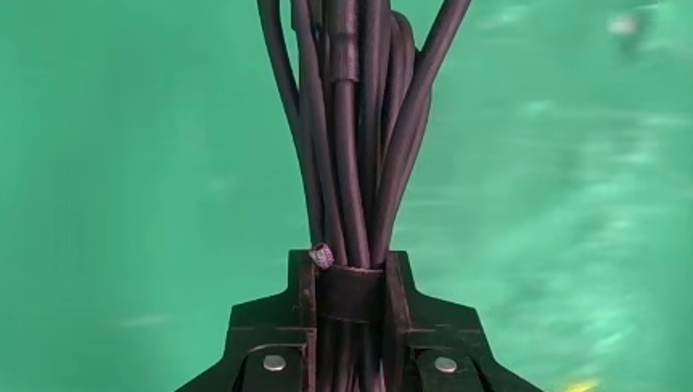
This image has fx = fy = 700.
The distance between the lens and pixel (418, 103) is 152 mm.
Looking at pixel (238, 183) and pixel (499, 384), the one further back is pixel (238, 183).
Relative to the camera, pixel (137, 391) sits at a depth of 239 mm.
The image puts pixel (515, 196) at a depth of 228 mm.
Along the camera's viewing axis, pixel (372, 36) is 149 mm out.
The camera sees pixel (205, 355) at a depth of 237 mm.
